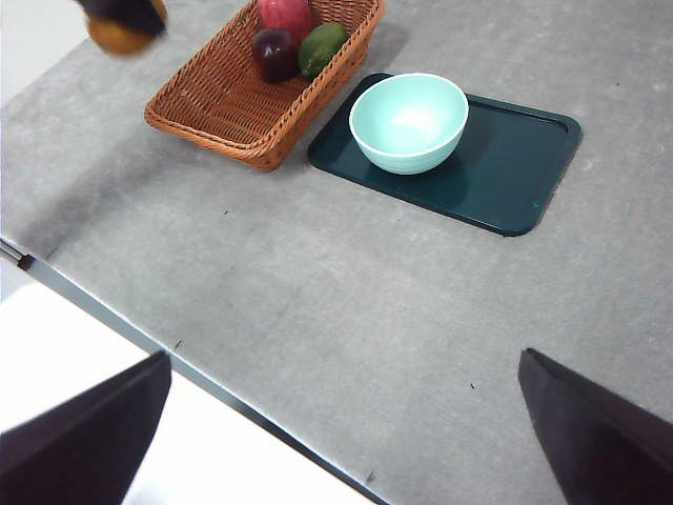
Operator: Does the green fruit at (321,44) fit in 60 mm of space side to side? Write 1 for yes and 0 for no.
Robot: 1
